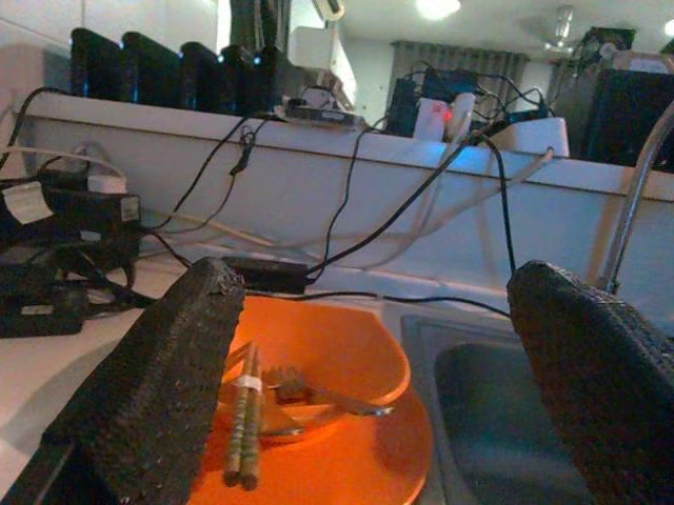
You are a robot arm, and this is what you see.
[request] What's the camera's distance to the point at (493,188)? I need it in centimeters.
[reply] 57.7
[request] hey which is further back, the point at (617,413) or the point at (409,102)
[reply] point at (409,102)
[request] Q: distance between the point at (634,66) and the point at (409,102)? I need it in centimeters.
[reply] 33.1
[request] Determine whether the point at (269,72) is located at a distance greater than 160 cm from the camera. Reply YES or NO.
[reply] NO.
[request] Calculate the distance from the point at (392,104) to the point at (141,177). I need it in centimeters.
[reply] 40.1
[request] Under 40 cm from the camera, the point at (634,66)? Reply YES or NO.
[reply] NO.
